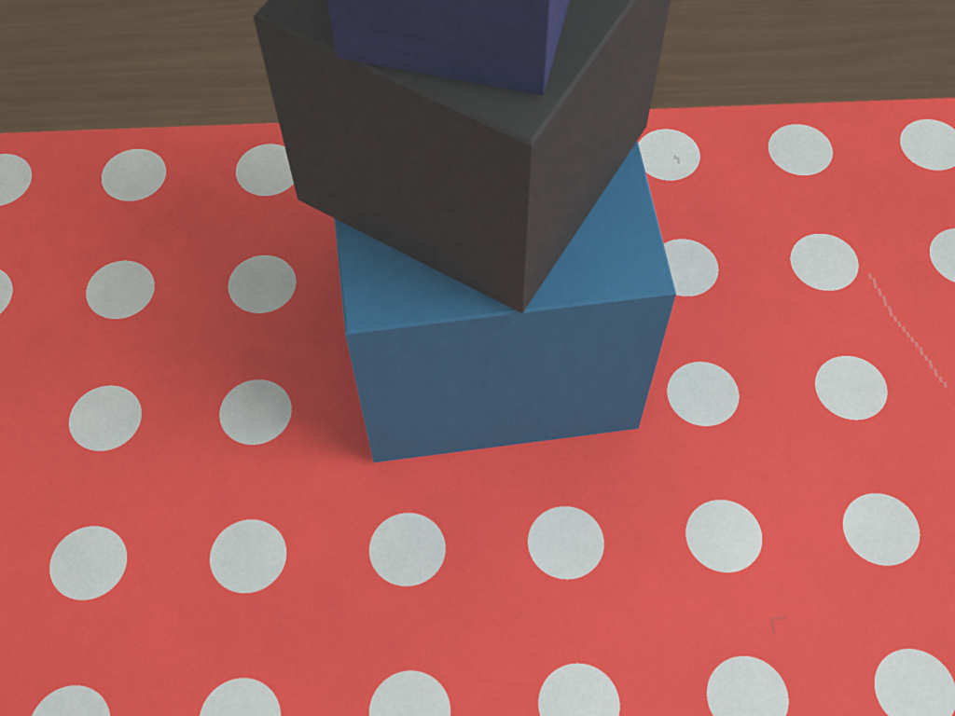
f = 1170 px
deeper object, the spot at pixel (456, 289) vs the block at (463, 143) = spot at pixel (456, 289)
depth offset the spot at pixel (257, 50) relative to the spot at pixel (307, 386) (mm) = 1059
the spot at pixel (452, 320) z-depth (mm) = 193
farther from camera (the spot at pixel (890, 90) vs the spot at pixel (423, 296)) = spot at pixel (890, 90)
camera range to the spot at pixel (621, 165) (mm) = 207
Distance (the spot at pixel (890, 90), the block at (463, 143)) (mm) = 1230
